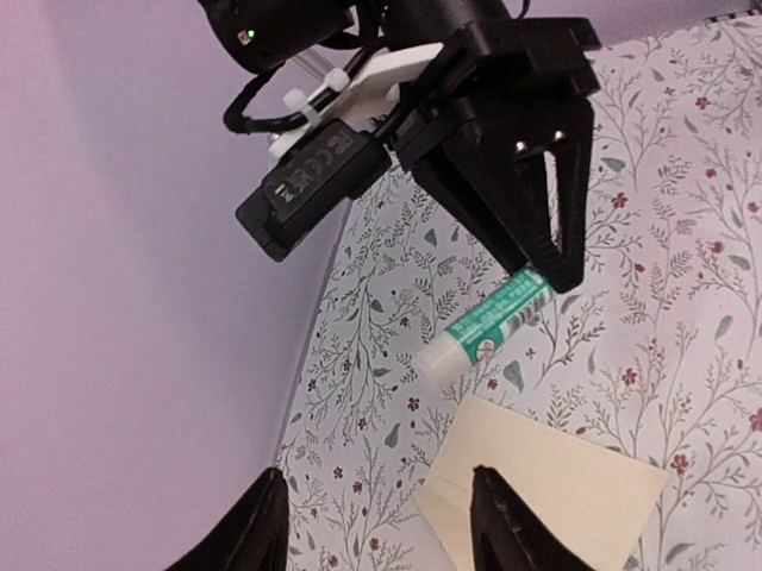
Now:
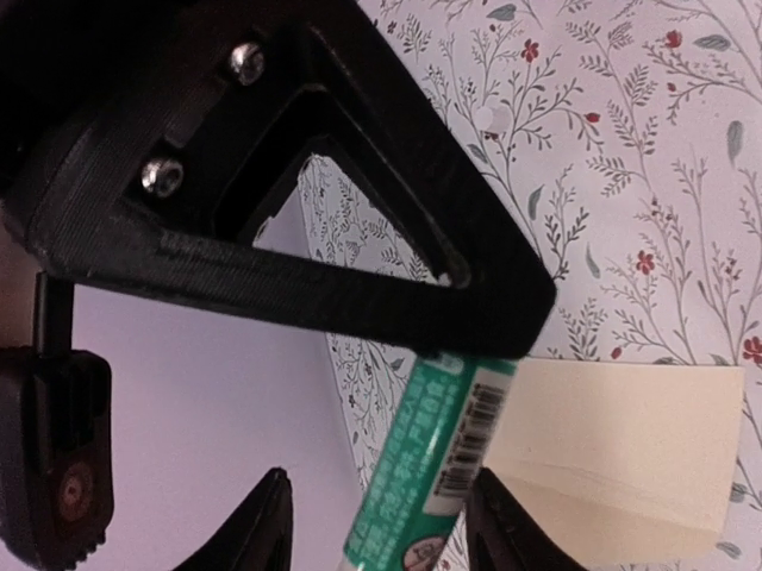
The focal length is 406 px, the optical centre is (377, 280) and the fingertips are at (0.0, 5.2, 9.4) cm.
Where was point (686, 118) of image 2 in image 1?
[700, 299]
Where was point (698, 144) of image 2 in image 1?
[699, 318]
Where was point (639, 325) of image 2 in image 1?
[606, 417]
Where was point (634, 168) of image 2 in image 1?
[651, 313]
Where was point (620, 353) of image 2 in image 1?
[584, 432]
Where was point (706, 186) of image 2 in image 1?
[692, 346]
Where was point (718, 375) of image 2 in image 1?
[648, 471]
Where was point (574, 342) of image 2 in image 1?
[552, 411]
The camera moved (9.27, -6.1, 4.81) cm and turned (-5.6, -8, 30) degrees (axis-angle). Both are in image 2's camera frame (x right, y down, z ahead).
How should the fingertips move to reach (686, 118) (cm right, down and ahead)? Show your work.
In image 1: (700, 299)
Lens distortion: too large to triangulate
Depth ≈ 17.8 cm
Right of the camera ≈ 18.1 cm
Down from the camera ≈ -9.5 cm
Offset = (right, down, depth) − fingertips = (18.1, -9.5, 17.8) − (0.0, 5.2, 9.4) = (18.1, -14.7, 8.4) cm
Would the fingertips close on that exact spot? no
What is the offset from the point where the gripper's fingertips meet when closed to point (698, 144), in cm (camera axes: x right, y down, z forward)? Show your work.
In image 1: (699, 318)
Lens distortion: too large to triangulate
Depth ≈ 17.4 cm
Right of the camera ≈ 18.4 cm
Down from the camera ≈ -7.8 cm
Offset = (right, down, depth) − fingertips = (18.4, -7.8, 17.4) − (0.0, 5.2, 9.4) = (18.4, -13.0, 8.0) cm
Would the fingertips close on that exact spot? no
